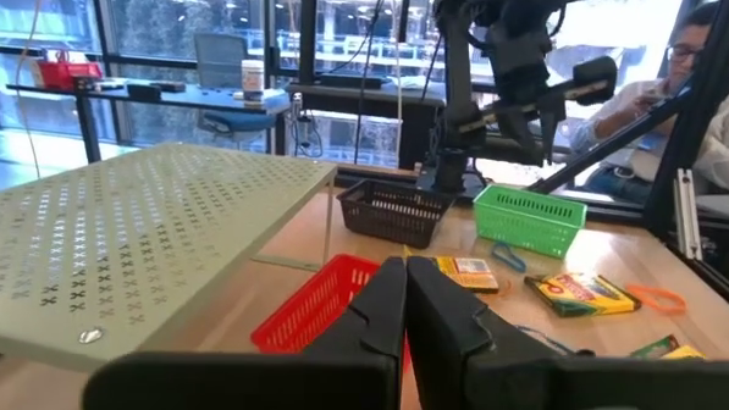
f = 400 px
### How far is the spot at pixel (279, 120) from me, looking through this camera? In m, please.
2.356 m.

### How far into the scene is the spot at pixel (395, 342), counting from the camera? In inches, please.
2.4 in.

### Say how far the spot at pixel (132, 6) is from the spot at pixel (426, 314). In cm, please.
385.1 cm.

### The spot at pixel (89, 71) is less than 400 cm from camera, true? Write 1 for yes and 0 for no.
1

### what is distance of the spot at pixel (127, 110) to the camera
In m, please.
3.062 m.

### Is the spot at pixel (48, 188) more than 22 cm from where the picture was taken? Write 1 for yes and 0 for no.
1

